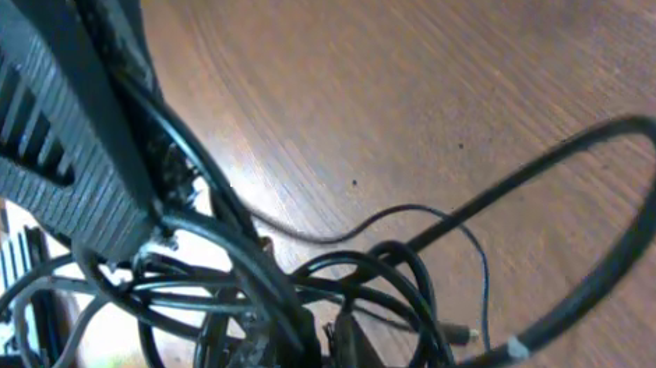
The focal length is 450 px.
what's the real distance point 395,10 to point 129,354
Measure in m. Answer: around 0.411 metres
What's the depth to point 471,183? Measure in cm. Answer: around 32.2 centimetres
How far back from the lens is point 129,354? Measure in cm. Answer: around 44.2 centimetres
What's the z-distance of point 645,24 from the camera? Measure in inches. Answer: around 11.5 inches
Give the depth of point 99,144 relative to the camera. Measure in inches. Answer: around 2.8 inches
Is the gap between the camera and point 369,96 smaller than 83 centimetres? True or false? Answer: true
